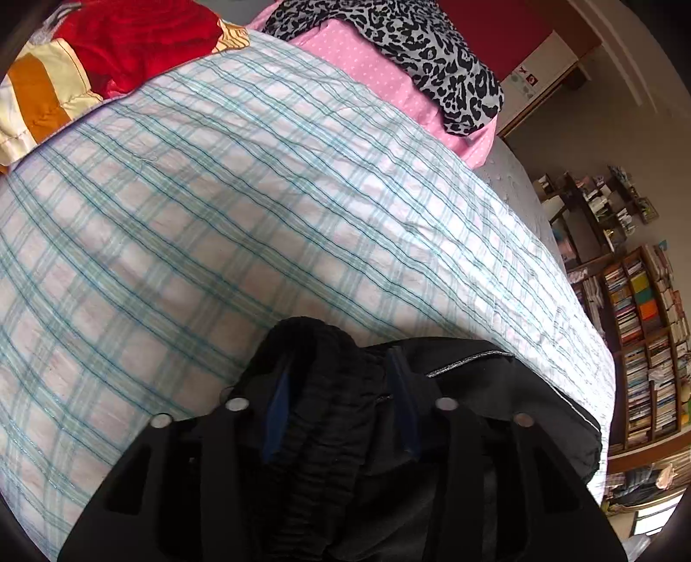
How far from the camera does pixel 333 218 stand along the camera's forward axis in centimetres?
19.3

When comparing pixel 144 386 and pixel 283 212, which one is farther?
pixel 283 212

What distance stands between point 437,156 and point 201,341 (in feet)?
1.04

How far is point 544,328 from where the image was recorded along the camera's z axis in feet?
1.03

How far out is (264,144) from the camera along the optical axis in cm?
18.2

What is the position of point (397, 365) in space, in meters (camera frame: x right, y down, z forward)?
(0.021, 0.030, 0.095)

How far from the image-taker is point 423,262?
227mm

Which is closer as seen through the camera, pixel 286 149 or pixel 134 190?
pixel 134 190

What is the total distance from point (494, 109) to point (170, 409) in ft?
2.64

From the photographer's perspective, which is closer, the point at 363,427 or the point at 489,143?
the point at 363,427

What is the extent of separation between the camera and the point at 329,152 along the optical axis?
0.21m

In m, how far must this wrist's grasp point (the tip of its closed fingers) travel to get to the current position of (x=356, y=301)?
0.05

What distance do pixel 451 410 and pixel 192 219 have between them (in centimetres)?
15.6

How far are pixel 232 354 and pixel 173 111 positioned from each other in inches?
7.54

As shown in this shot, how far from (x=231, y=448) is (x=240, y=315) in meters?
0.09

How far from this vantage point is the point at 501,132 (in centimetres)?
268.5

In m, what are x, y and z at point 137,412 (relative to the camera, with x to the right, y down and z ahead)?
(-0.092, 0.057, 0.082)

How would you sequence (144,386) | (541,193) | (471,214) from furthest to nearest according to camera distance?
1. (541,193)
2. (471,214)
3. (144,386)

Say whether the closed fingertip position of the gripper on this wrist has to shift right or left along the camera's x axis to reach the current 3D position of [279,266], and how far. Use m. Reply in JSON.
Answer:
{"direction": "left", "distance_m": 0.037}

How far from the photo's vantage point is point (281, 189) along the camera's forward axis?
7.02 inches

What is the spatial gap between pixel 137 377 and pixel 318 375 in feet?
0.28

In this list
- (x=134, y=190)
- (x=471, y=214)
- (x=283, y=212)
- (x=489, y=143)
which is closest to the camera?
(x=134, y=190)

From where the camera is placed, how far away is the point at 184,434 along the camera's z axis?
0.06 m

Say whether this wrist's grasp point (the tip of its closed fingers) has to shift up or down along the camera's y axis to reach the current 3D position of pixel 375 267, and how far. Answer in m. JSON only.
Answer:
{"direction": "up", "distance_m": 0.048}

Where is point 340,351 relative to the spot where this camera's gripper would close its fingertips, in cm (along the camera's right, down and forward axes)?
(0.0, -0.6, -1.8)

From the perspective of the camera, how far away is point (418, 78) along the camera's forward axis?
467 mm

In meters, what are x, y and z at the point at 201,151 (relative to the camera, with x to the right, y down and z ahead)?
(-0.099, -0.094, 0.150)
